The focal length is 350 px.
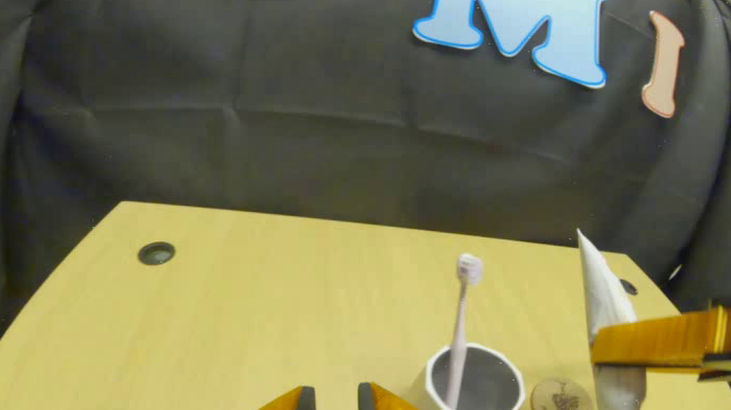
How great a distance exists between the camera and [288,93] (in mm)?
577

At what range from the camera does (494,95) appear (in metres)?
0.583

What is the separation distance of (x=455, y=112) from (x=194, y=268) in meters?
0.534

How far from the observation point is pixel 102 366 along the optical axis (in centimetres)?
24.0

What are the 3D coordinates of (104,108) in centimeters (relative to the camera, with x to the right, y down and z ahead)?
(-52.8, -25.2, 52.7)

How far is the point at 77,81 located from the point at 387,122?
2.195 feet

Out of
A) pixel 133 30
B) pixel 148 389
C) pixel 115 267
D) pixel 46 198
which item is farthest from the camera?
pixel 46 198

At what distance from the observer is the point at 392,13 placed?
524mm

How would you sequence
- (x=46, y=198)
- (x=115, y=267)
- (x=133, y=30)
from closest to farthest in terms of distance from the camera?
(x=115, y=267), (x=133, y=30), (x=46, y=198)

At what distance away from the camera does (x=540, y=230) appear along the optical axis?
697 mm

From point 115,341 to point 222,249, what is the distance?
9.29 inches

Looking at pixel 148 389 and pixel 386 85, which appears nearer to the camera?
pixel 148 389

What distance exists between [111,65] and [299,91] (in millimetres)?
406

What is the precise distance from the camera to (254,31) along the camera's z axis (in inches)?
20.50

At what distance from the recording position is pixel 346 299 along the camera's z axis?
434 millimetres

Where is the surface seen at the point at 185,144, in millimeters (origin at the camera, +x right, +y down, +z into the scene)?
(-349, -145, 593)

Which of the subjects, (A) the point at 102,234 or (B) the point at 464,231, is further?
(B) the point at 464,231

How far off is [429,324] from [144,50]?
740 mm

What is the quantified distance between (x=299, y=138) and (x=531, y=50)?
491 mm

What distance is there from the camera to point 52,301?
0.289 m

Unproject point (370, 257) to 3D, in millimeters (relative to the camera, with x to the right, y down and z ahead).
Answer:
(9, 96, 536)

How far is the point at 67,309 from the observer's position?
28.8 cm
